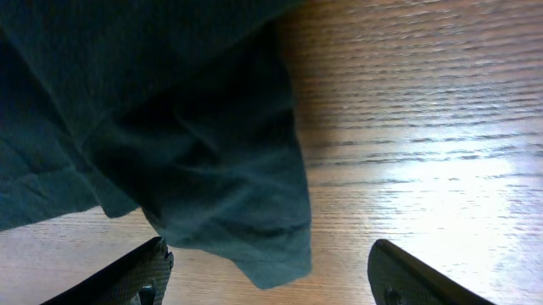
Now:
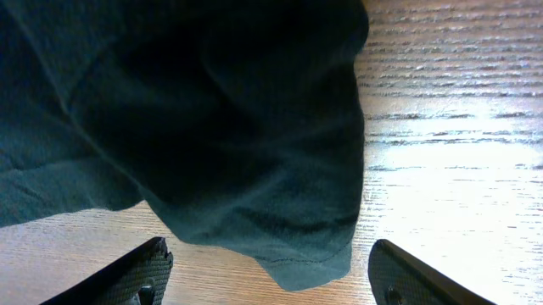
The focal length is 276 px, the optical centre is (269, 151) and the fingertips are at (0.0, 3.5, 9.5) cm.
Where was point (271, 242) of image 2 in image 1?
[240, 246]
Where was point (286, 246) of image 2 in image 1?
[253, 249]
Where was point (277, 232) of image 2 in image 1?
[244, 237]
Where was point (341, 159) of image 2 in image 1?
[287, 179]
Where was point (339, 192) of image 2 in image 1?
[291, 205]
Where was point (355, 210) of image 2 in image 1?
[305, 219]
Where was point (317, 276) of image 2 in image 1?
[283, 275]
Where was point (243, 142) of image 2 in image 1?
[211, 168]
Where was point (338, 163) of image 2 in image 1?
[286, 183]
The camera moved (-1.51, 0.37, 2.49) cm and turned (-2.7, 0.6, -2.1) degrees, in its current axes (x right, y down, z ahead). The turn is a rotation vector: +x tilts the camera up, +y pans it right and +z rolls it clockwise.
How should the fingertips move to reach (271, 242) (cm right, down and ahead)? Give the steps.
Match in image 1: (240, 246)
Lens distortion: small
Without the rotation = (240, 246) rotated by (2.7, -0.6, 2.1) degrees = (234, 231)
Shift in x = 234 - 271 = -37 px
Pixels from centre = 234 - 269 = -35 px
Depth = (focal length × move right - pixels from centre × move ahead) / shift = (276 × (-1.51) - (-35) × 2.49) / (-37) = (-416.76 - (-87.15)) / (-37) = -329.61 / (-37) = 8.9 cm
Right of the camera = (x - centre x) × depth / focal length = (271 - 269) × 8.9 / 276 = 0.1 cm
Down from the camera = (y - centre y) × depth / focal length = (242 - 151) × 8.9 / 276 = 2.9 cm
From the fingertips = (right, down, depth) - fingertips = (0.1, 2.9, 8.9) - (0.0, 3.5, 9.5) = (0.1, -0.6, -0.6) cm
Would the fingertips close on that exact spot? yes
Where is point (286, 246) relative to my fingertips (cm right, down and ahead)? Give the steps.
Match in image 1: (253, 249)
Lens distortion: small
Without the rotation = (253, 249) rotated by (2.7, -0.6, 2.1) degrees = (247, 234)
Shift in x = 247 - 286 = -39 px
Pixels from centre = 247 - 269 = -22 px
Depth = (focal length × move right - pixels from centre × move ahead) / shift = (276 × (-1.51) - (-22) × 2.49) / (-39) = (-416.76 - (-54.78)) / (-39) = -361.98 / (-39) = 9.3 cm
Right of the camera = (x - centre x) × depth / focal length = (286 - 269) × 9.3 / 276 = 0.6 cm
Down from the camera = (y - centre y) × depth / focal length = (246 - 151) × 9.3 / 276 = 3.2 cm
From the fingertips = (right, down, depth) - fingertips = (0.6, 3.2, 9.3) - (0.0, 3.5, 9.5) = (0.6, -0.3, -0.2) cm
Would the fingertips close on that exact spot? yes
